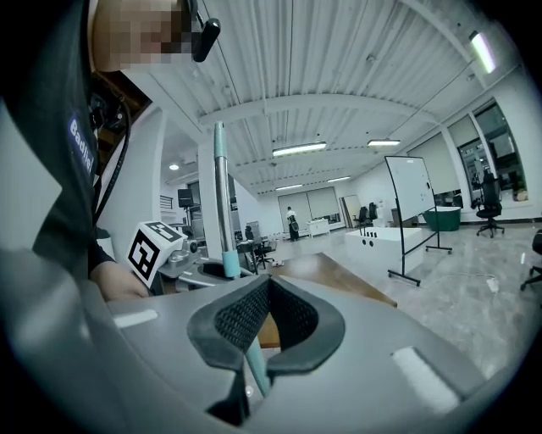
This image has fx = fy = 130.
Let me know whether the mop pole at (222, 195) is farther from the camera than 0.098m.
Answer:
yes
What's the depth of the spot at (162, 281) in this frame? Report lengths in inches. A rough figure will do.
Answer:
5in
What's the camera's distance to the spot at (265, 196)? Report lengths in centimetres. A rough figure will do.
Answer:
599cm
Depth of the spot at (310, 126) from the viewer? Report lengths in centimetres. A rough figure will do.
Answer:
227cm
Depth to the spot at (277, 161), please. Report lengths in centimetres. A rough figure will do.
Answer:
340cm
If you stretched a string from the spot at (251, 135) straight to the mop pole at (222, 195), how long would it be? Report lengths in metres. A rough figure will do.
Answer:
2.60m
